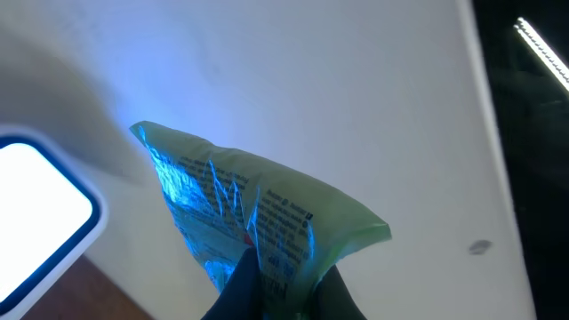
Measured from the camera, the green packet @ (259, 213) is 81 millimetres away.
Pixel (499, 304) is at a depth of 305 millimetres.
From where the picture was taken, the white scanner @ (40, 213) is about 176 millimetres away.
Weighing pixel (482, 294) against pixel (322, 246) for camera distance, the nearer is pixel (322, 246).
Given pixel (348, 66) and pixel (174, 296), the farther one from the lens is pixel (174, 296).
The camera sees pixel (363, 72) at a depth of 207 millimetres.
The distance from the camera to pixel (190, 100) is 212 millimetres.
